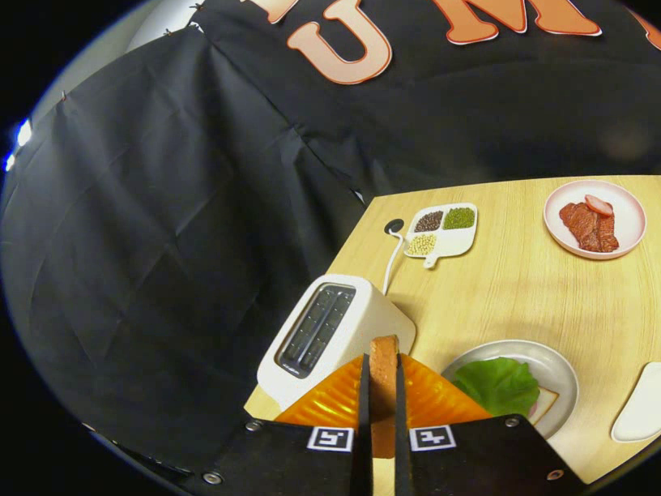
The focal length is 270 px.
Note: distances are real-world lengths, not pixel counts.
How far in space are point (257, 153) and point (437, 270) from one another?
78.5 cm

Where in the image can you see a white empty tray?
(655, 401)

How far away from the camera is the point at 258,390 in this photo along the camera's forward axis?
1.763 feet

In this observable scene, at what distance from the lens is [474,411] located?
0.236 feet

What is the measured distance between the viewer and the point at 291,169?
3.118 ft

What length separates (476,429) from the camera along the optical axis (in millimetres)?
56

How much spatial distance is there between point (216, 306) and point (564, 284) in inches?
37.44

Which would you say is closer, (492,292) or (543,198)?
(492,292)

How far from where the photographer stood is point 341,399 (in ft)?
0.314

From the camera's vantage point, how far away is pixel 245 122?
0.846 m

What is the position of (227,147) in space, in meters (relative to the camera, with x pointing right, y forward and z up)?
(-0.398, 0.865, 0.416)

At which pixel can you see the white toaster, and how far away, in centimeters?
(331, 332), 30.0 centimeters

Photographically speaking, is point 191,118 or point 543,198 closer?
point 543,198

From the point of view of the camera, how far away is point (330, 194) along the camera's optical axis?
1036mm

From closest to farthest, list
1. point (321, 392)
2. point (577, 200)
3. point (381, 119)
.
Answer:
point (321, 392) → point (577, 200) → point (381, 119)

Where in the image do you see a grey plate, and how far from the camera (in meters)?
(554,369), 0.201 meters

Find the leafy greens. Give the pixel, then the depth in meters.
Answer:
(501, 385), 0.233 meters

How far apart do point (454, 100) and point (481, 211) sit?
0.337m

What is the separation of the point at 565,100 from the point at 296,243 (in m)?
1.026

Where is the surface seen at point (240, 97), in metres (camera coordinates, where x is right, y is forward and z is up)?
(-0.368, 0.796, 0.625)

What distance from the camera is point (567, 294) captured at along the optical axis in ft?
0.870
